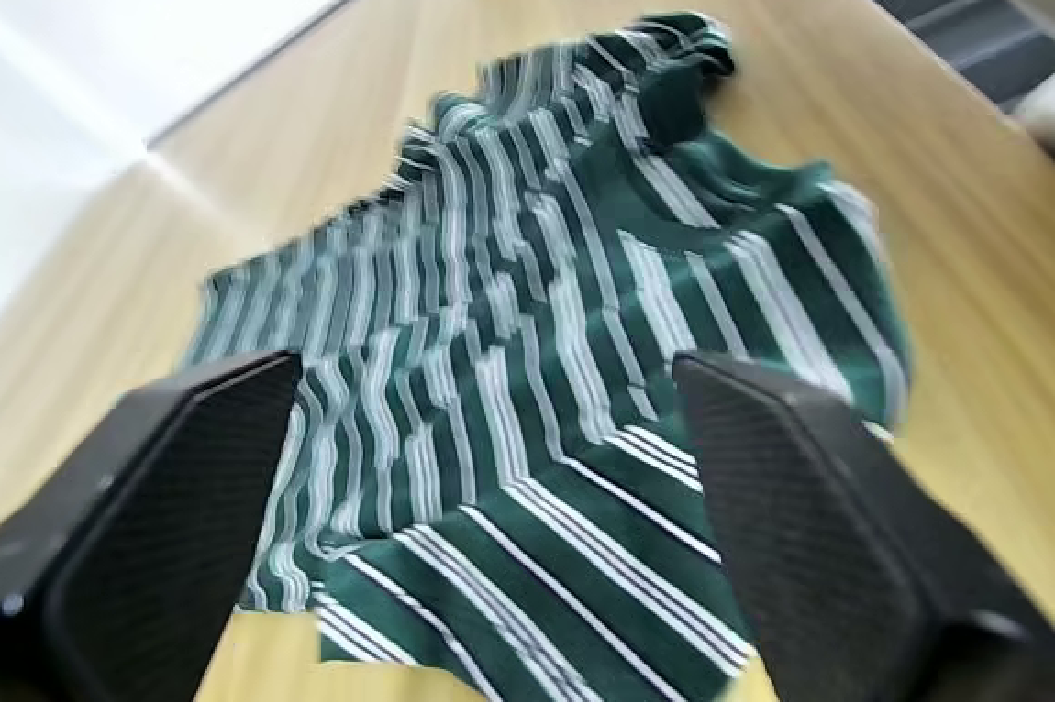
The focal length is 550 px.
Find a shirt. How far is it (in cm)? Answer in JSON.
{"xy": [578, 299], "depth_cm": 23.1}
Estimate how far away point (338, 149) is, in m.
0.475
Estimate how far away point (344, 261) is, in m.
0.356
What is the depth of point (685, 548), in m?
0.165
